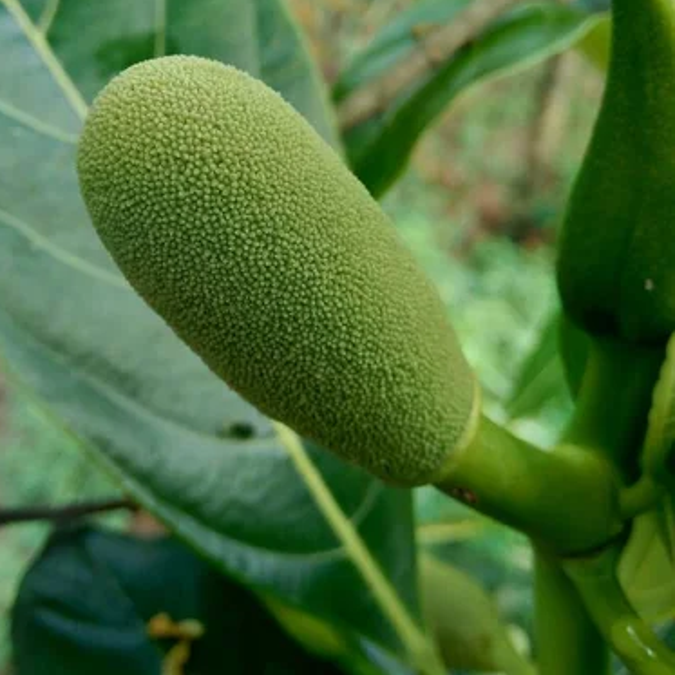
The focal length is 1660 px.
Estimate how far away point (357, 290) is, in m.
0.220
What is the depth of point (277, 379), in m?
0.219
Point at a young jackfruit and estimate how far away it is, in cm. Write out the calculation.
Position in the image: (274, 263)
Endpoints: (111, 82), (447, 458)
Apparent size = √((447 − 111)² + (458 − 82)²) = 504 px
Actual size ≈ 6.6 cm
Distance = focal length × actual size ÷ apparent size = 1660 × 6.6 ÷ 504 = 21.7 cm
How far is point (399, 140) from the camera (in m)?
0.336
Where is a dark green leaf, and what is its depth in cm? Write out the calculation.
Position in the image: (453, 80)
Endpoints: (351, 165), (570, 8)
Apparent size = √((570 − 351)² + (165 − 8)²) = 269 px
Actual size ≈ 5.5 cm
Distance = focal length × actual size ÷ apparent size = 1660 × 5.5 ÷ 269 = 33.9 cm
